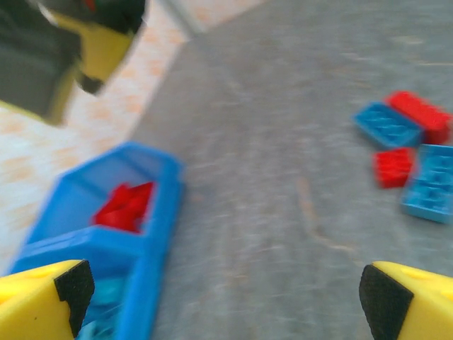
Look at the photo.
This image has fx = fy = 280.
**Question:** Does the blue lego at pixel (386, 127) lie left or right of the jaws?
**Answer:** Right.

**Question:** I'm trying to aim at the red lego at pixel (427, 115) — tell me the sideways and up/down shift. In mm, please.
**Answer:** Right by 189 millimeters, up by 6 millimeters.

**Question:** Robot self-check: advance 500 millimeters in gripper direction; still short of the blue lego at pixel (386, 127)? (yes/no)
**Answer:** No.

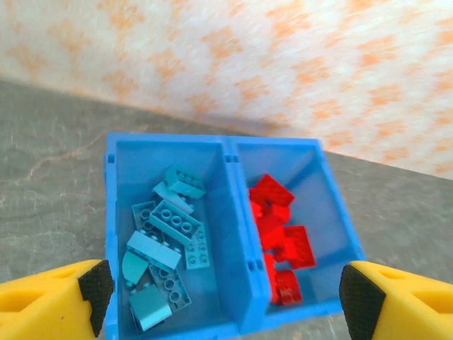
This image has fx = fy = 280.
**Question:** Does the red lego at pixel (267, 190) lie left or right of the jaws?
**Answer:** Right.

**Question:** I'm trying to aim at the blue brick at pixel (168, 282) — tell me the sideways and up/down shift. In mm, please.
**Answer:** Left by 73 millimeters, down by 210 millimeters.

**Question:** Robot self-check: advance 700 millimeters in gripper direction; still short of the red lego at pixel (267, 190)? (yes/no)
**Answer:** No.

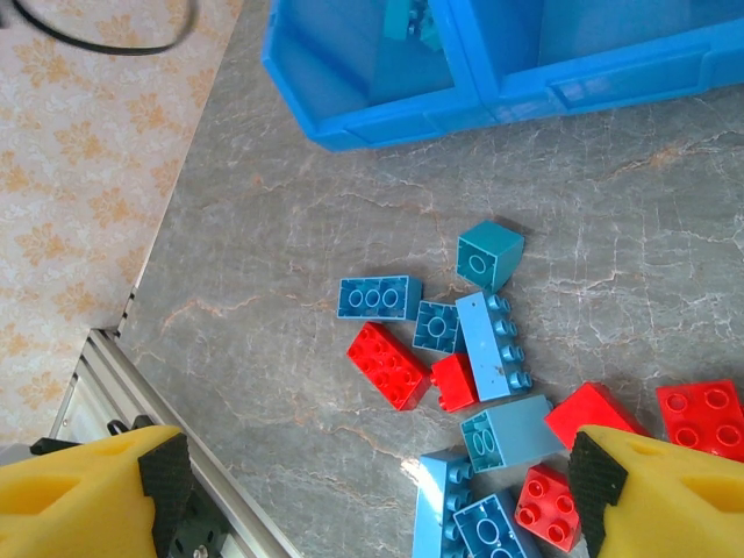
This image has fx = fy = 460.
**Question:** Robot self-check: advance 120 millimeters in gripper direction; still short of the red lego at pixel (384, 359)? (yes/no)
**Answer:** Yes.

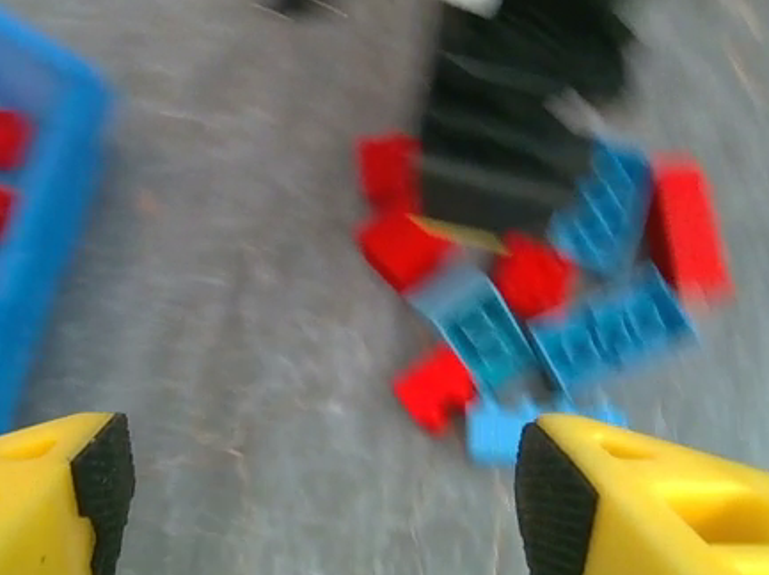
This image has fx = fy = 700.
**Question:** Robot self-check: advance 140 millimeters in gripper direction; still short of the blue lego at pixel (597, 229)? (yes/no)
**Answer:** Yes.

